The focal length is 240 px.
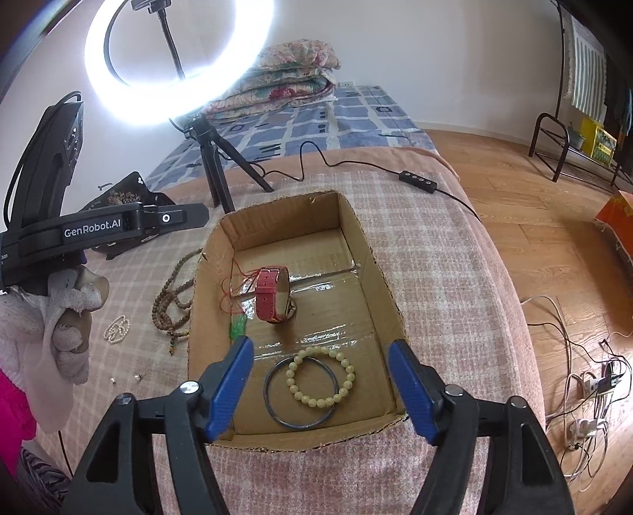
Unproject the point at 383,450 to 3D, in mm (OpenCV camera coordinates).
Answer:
(56, 151, 165)

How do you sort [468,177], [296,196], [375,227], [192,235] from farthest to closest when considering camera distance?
1. [468,177]
2. [192,235]
3. [375,227]
4. [296,196]

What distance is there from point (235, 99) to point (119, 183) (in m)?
0.81

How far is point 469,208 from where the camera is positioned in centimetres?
33.4

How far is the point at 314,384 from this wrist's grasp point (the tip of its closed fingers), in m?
0.10

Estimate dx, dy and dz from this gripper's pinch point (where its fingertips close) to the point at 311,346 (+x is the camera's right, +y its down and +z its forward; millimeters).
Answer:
(-8, 34, 104)

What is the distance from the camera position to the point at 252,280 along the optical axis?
0.959 feet

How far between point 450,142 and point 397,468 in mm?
1581

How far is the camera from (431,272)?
265 mm

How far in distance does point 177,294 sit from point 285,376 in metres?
0.21

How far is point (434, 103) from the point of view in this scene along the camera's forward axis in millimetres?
1156

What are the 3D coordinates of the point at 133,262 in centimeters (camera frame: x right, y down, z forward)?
(-36.5, -2.5, 37.8)

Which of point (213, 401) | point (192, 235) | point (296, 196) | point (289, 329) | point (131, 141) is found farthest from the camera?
point (131, 141)

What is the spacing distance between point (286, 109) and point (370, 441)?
3.685ft

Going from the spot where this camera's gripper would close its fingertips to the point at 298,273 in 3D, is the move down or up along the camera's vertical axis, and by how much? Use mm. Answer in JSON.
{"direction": "up", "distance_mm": 38}

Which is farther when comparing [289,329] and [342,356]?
[289,329]

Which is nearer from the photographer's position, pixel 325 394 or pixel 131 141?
pixel 325 394

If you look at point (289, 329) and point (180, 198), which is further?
point (180, 198)

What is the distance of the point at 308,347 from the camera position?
8.75 inches

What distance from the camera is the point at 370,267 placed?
22.8cm

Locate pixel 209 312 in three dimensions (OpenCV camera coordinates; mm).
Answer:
(-113, 39, 232)

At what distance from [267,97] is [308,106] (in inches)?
7.57

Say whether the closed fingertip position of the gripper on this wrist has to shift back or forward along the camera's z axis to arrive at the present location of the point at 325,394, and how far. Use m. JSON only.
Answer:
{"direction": "forward", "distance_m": 0.071}

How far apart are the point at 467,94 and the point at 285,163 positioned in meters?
1.51

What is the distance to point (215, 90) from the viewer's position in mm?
217

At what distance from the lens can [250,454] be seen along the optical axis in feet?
0.58

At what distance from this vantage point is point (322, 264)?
0.29m
